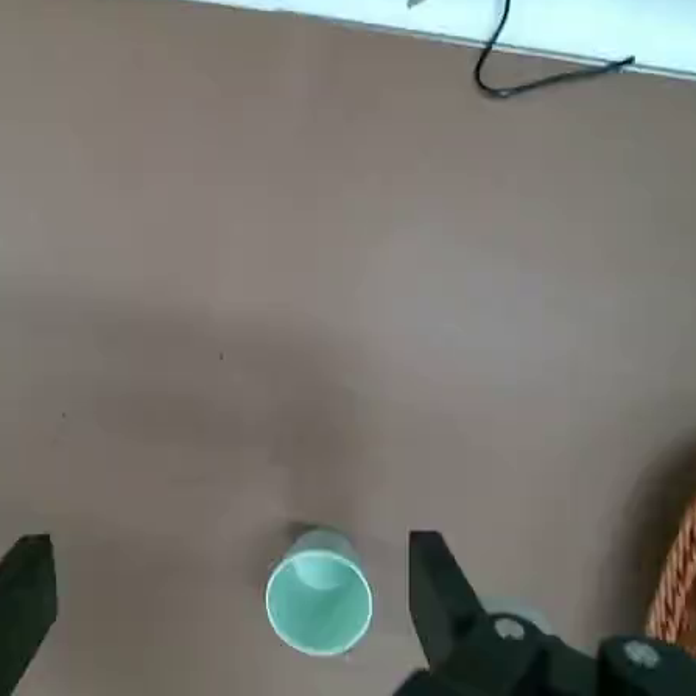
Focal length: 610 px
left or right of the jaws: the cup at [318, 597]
Right.
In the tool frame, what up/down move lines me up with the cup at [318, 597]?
21.7 cm down.
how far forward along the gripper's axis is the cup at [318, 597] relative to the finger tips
About 33.3 cm.
